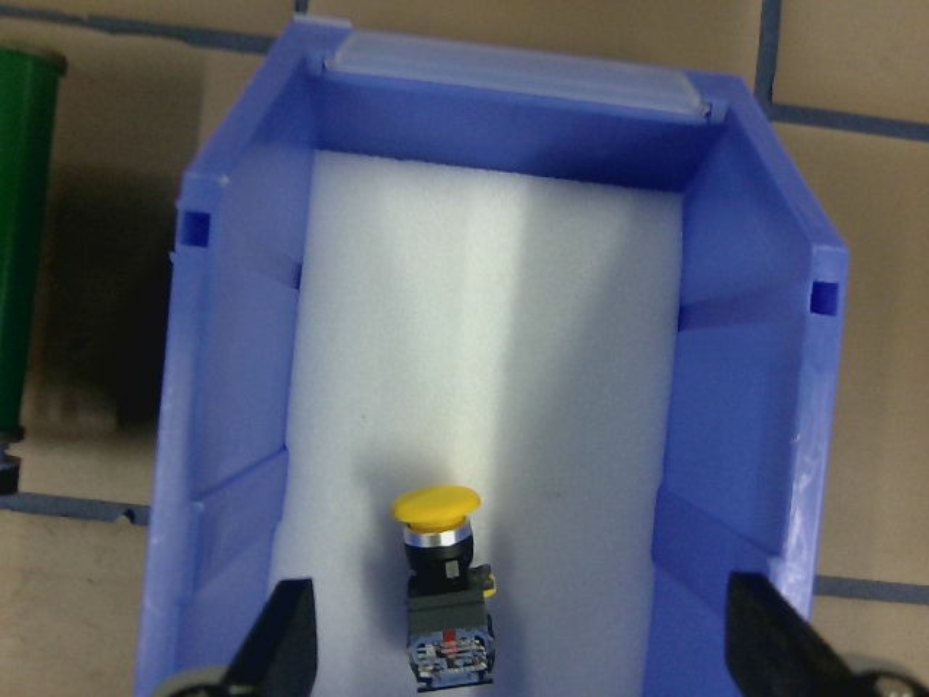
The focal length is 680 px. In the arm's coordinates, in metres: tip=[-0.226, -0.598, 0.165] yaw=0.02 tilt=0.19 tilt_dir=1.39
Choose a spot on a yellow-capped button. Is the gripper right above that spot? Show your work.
Yellow-capped button: pixel (433, 508)
Going straight down, the gripper lands at: (483, 499)
Gap right in the picture ≈ -0.023 m
Gap up in the picture ≈ 0.000 m
Picture right, in the arm's axes = (cos(yaw), sin(yaw)) = (cos(0.02), sin(0.02)) = (1.000, 0.020)
Picture up, in the arm's axes = (-sin(yaw), cos(yaw)) = (-0.020, 1.000)
Move = gap right · picture right + gap up · picture up = -0.023 · (1.000, 0.020) + 0.000 · (-0.020, 1.000) = (-0.023, 0.000) m
New position = tip + move = (-0.226, -0.598) + (-0.023, 0.000) = (-0.249, -0.598) m
Distance to move = √((-0.023)² + 0.000²) = 0.023 m
Lined up (within 0.02 m)? 0.023 ≥ 0.02, so no
